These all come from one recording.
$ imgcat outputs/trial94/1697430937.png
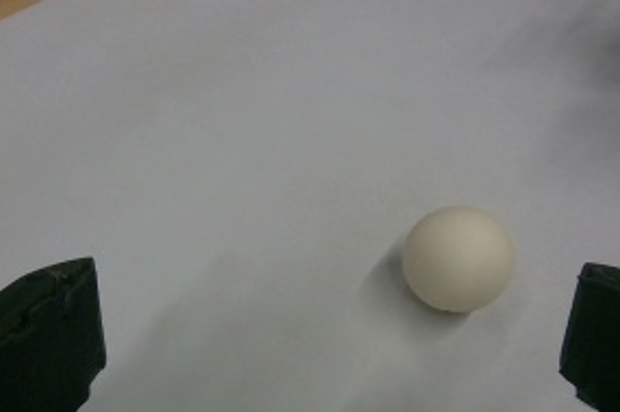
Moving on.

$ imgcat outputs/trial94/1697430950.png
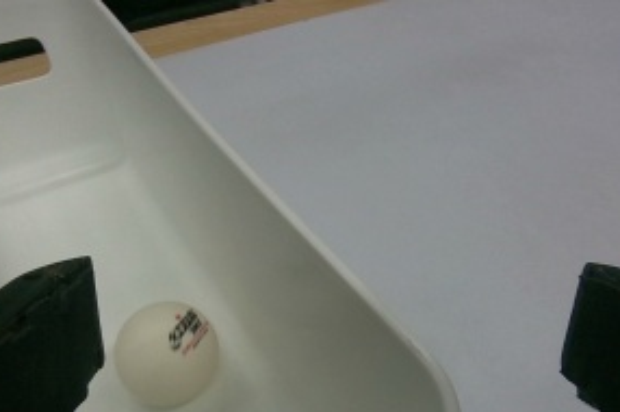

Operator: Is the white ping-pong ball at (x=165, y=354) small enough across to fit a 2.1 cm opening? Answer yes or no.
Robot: no
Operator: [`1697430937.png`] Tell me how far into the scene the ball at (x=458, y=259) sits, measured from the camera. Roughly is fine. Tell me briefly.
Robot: 16 cm.
